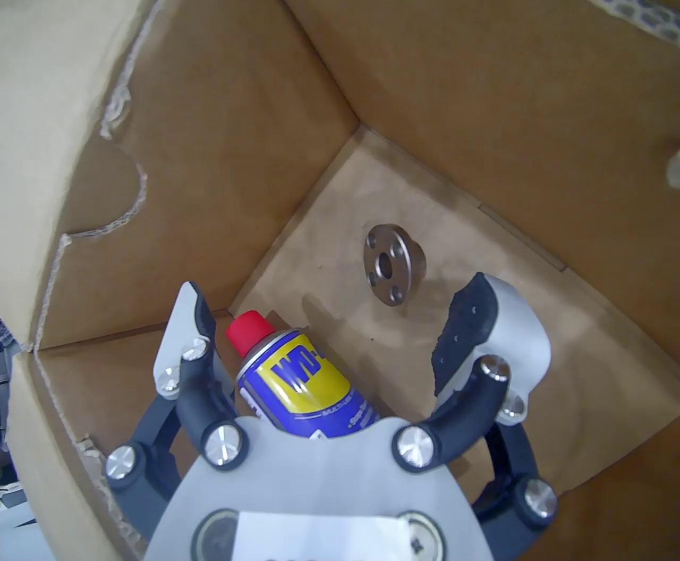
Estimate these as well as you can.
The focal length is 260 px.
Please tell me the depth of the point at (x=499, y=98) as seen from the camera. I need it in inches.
Close to 2.7 inches.
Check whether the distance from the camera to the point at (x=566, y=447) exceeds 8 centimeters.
Yes.
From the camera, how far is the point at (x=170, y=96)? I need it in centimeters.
Somewhere near 9.3 centimeters.
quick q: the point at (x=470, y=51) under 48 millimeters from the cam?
No.
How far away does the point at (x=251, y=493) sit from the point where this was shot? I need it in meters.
Roughly 0.051 meters.
